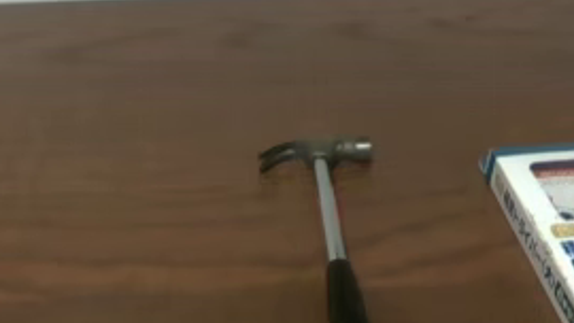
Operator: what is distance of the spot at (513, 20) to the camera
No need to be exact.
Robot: Roughly 56 cm.
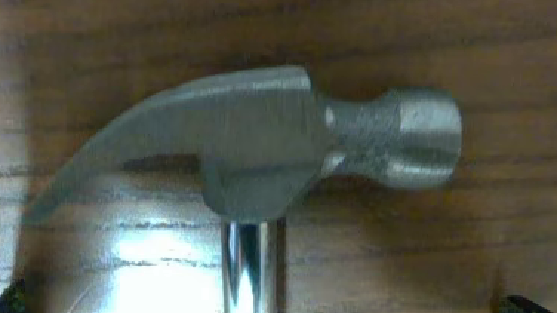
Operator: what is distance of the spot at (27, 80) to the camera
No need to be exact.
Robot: Roughly 8 cm.
